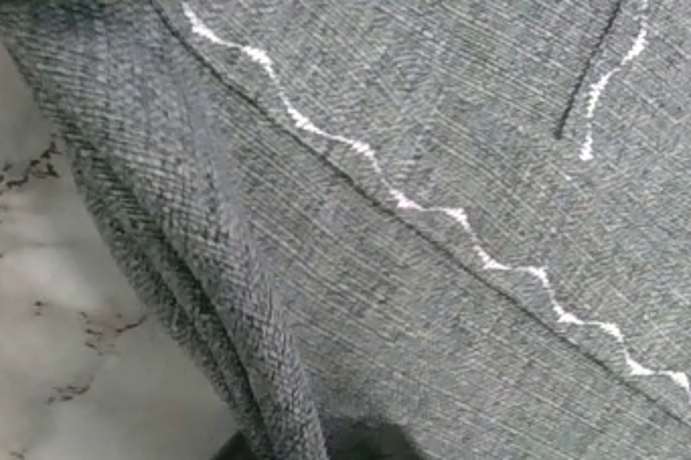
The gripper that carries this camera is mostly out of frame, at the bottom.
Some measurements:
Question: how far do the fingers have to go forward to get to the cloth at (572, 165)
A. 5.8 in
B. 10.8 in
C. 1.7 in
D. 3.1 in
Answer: C

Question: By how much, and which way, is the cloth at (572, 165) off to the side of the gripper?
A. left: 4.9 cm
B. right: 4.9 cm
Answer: B

